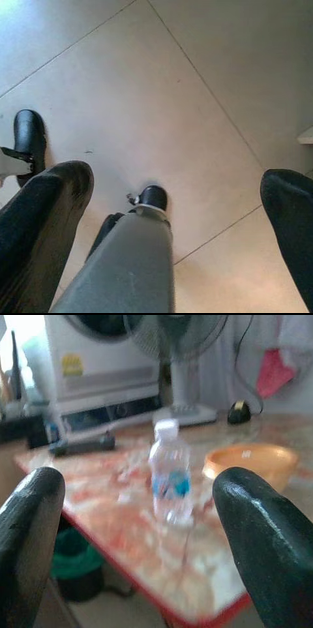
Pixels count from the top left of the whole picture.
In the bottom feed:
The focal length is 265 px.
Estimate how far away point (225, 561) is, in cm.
27.5
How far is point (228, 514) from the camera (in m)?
0.090
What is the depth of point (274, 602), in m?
0.065
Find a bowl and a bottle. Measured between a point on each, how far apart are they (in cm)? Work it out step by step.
Bowl: pixel (250, 464), depth ≈ 40.6 cm
Bottle: pixel (171, 475), depth ≈ 33.3 cm
Difference in the image plane ≈ 13.8 cm
Depth difference = 40.6 - 33.3 = 7.3 cm
Distance = sqrt(difference in the image plane^2 + depth difference^2) = sqrt(13.8^2 + 7.3^2) = 15.6 cm
